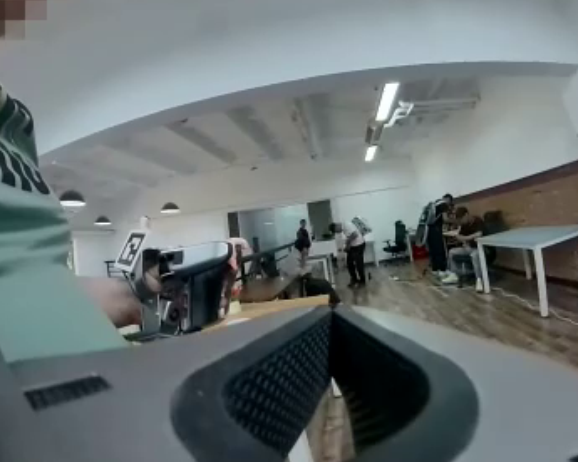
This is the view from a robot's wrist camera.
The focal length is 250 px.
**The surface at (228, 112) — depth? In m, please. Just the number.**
4.26

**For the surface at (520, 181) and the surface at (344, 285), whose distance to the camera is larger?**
surface at (344, 285)

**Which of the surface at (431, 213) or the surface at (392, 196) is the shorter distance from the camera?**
surface at (431, 213)

